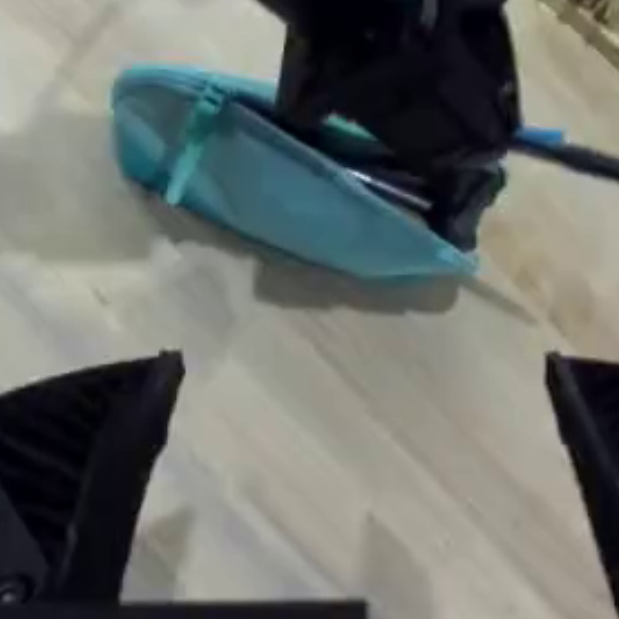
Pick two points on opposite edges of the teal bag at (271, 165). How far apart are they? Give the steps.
True size ≈ 20.3 cm
Endpoints: (113, 98), (440, 237)
Size in the image = sqrt((440 - 113)^2 + (237 - 98)^2) = 355 px
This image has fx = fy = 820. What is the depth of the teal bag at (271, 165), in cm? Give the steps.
Distance from the camera = focal length * true size / size in the image = 820 * 20.3 / 355 = 46.9 cm
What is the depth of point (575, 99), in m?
0.614
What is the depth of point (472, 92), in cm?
31.3
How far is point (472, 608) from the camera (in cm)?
48.8
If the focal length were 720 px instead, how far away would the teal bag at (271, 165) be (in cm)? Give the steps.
Distance from the camera = focal length * true size / size in the image = 720 * 20.3 / 355 = 41.2 cm
